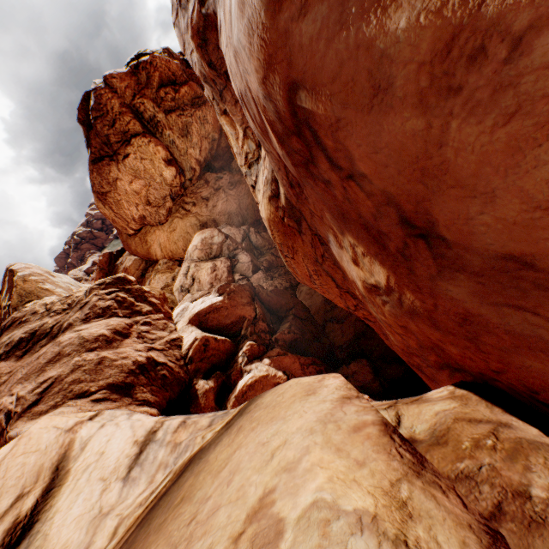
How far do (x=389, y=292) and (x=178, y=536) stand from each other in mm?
5455

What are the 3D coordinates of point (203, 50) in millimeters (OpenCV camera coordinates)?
(-2685, -8510, 10414)

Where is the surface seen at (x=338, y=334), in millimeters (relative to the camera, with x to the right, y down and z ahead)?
(5737, 5352, 24641)

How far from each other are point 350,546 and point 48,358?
2092 cm

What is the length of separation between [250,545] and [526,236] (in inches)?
144

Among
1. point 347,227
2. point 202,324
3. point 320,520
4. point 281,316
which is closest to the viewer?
point 320,520

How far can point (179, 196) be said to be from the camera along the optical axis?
36.8m

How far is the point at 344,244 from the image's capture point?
7.52 metres

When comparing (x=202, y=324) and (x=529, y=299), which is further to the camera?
(x=202, y=324)

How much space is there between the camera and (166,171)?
3180 cm

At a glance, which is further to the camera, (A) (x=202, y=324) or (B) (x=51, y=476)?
(A) (x=202, y=324)

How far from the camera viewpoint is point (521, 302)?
11.7ft

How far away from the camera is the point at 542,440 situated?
419 centimetres

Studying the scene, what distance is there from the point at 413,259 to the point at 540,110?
2952mm

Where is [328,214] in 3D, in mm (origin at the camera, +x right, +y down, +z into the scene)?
(1446, -1582, 7285)

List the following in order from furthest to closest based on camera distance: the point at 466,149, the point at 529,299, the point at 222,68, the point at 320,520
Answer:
the point at 222,68, the point at 529,299, the point at 466,149, the point at 320,520

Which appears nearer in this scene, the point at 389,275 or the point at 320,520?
the point at 320,520

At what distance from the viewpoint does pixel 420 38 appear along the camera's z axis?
8.16ft

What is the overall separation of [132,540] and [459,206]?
193 inches

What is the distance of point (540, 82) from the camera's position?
2062 mm

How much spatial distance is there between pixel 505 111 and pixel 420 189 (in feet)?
4.21

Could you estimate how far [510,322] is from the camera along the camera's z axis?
12.5 ft

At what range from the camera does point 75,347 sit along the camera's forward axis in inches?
664
